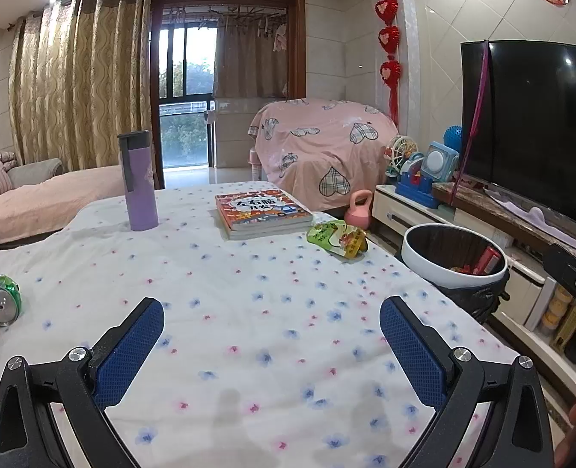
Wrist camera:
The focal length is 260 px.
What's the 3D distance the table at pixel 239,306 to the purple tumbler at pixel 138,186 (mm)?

308 mm

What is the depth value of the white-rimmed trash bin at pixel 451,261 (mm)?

474 mm

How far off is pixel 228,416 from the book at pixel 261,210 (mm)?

397 mm

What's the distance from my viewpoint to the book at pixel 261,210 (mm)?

517 mm

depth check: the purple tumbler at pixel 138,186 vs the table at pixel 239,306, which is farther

the purple tumbler

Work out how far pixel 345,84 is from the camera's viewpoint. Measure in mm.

2294 mm

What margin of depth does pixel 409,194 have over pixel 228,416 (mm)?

1154 mm

